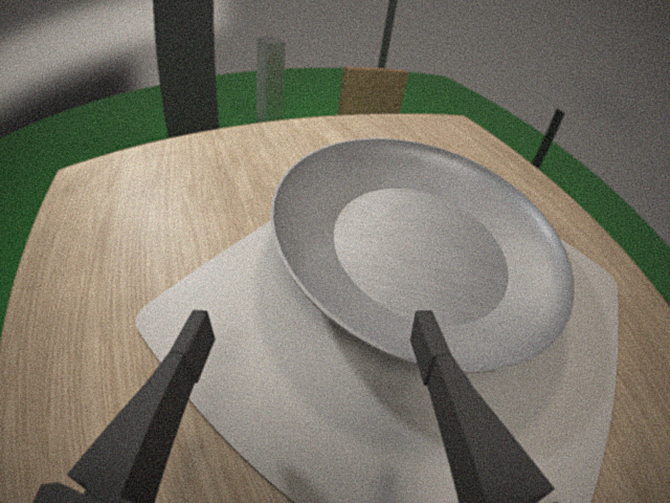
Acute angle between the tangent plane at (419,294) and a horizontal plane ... 0 degrees
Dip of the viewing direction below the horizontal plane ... 46 degrees
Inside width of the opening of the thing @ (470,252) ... 252 mm
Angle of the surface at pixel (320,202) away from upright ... 65 degrees
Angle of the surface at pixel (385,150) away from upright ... 44 degrees
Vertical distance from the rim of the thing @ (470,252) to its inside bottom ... 33 mm
